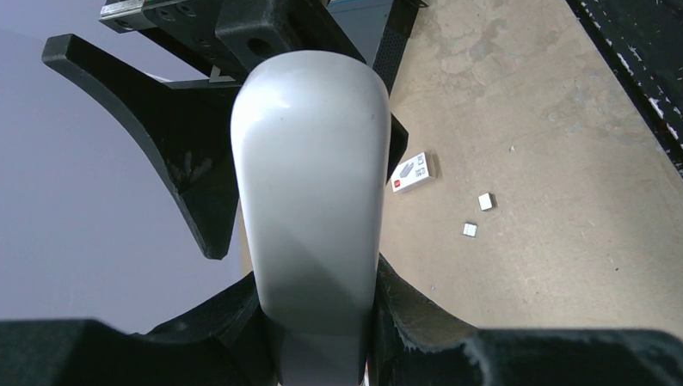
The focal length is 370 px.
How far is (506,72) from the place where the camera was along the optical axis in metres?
0.368

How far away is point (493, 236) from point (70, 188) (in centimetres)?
72.1

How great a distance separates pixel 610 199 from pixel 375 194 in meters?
0.294

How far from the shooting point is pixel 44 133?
0.692 metres

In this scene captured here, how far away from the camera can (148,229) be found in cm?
73.2

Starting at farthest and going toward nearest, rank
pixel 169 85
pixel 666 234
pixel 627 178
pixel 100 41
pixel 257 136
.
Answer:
pixel 100 41 → pixel 627 178 → pixel 666 234 → pixel 169 85 → pixel 257 136

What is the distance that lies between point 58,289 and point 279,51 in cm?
69.7

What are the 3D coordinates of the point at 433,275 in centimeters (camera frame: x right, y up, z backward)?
(10.0, -9.0, -40.0)

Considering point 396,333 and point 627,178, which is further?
point 627,178

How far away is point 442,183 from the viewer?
409 mm

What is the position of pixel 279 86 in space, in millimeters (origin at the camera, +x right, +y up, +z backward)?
(-10, 17, -60)

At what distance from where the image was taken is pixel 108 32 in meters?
0.771

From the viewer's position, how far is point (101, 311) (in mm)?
622

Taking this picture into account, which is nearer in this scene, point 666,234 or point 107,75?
point 107,75

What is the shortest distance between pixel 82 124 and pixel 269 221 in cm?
85.3

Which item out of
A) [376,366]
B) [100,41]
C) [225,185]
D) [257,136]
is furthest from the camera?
[100,41]

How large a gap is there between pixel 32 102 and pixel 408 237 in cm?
75.2

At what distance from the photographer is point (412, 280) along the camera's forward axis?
42.0 centimetres

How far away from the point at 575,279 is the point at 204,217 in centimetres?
28.4

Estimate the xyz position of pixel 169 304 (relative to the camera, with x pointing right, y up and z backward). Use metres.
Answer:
(-0.321, -0.209, -0.693)

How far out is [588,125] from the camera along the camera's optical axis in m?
0.302

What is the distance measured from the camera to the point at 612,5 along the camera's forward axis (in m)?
0.299
